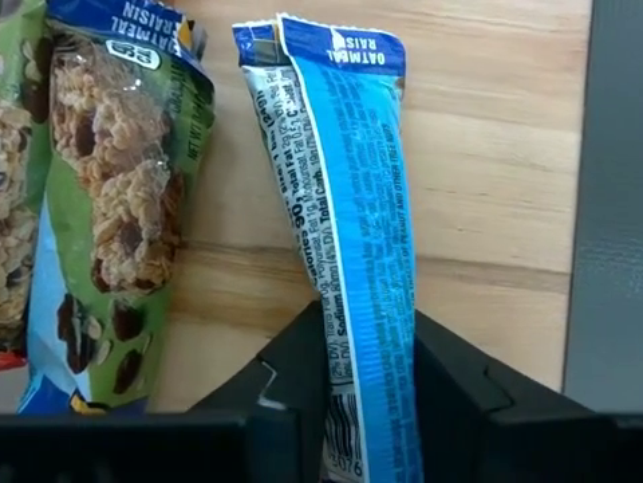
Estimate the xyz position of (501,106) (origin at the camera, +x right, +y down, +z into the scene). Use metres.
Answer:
(0.048, -0.036, 0.116)

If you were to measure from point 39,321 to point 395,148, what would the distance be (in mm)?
81

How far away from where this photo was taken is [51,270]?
0.09 m

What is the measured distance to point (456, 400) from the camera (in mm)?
63

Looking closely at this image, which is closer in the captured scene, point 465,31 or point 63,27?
point 63,27

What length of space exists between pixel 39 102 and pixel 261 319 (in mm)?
68

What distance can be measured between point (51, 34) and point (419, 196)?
9.0cm

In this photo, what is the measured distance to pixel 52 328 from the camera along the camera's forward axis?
0.09 meters

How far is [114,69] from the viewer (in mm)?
90

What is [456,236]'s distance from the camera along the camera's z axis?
4.48 inches

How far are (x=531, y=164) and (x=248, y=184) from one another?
0.07 meters

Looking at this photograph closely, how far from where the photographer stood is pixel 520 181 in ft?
0.38

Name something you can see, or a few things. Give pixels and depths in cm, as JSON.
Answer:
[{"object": "blue bar", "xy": [344, 230], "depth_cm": 8.2}]

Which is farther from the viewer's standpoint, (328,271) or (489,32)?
(489,32)

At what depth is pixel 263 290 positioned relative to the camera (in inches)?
4.33

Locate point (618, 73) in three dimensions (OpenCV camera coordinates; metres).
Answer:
(0.082, -0.046, 0.119)

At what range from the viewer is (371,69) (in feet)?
0.33

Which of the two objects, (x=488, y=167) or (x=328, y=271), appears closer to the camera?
(x=328, y=271)
